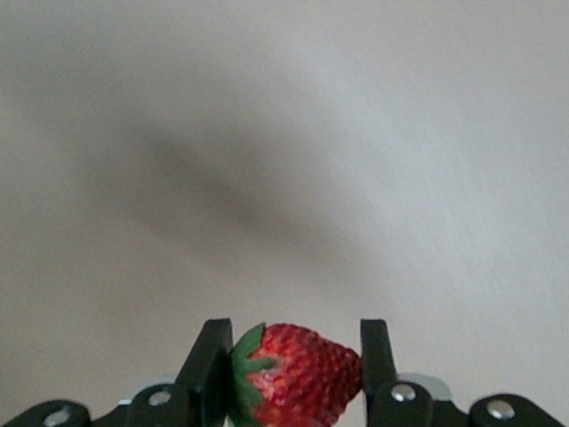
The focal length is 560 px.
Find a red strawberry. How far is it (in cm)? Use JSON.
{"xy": [295, 377], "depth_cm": 14.2}
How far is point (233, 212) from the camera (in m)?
0.258
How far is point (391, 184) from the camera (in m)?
0.260
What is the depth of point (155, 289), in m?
0.258
